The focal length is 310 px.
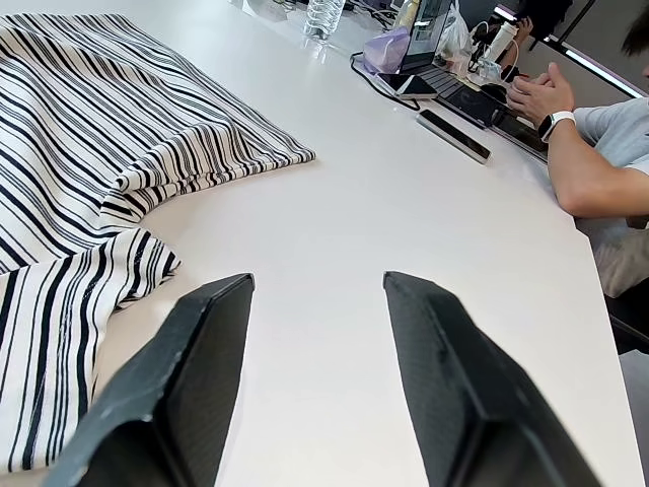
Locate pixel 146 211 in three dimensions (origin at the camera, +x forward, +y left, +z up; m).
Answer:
(0.222, 0.127, 0.035)

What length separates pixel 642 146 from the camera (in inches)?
22.54

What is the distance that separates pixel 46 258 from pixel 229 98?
10.76 inches

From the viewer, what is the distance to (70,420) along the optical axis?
12.8cm

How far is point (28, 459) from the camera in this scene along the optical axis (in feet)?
0.386

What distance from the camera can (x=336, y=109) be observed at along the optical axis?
0.463 metres

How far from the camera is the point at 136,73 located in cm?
31.5

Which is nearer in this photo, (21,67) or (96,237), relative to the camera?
(96,237)

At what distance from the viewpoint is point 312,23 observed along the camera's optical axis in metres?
0.660

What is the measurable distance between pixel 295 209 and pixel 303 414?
177 millimetres

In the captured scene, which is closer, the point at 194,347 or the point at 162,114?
the point at 194,347

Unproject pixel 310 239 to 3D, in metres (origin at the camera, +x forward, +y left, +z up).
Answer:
(0.271, 0.011, 0.018)

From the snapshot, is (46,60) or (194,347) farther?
(46,60)

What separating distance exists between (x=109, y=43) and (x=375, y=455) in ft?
1.577

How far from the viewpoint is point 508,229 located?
0.418 m

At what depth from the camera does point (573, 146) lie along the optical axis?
56.8 cm

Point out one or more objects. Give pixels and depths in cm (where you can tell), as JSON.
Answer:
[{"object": "bottle", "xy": [326, 15]}, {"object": "laptop", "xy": [431, 41], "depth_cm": 81.6}, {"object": "phone", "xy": [454, 136], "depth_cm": 55.1}]

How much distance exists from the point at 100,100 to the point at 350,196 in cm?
25.1
